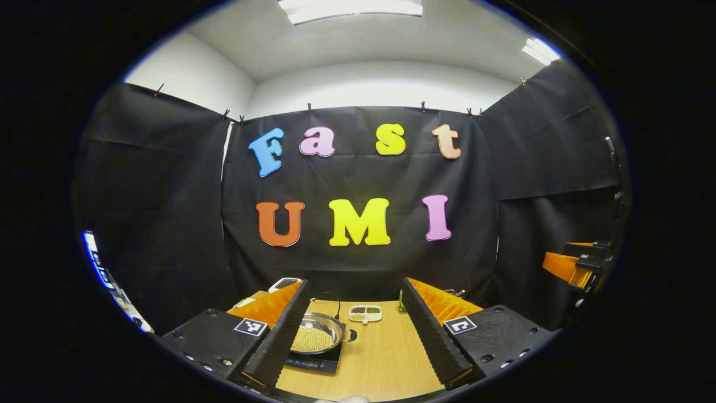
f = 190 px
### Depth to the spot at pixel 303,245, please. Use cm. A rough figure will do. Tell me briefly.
Looking through the camera, the spot at pixel 303,245 is about 97 cm away.

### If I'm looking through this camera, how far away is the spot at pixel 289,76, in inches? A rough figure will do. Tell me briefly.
Measured from the camera, the spot at pixel 289,76 is 61 in away.

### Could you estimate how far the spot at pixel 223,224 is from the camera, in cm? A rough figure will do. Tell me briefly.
Along the camera's viewing axis, the spot at pixel 223,224 is 95 cm out.

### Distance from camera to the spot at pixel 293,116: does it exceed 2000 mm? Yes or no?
no

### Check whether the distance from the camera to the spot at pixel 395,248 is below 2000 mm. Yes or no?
yes

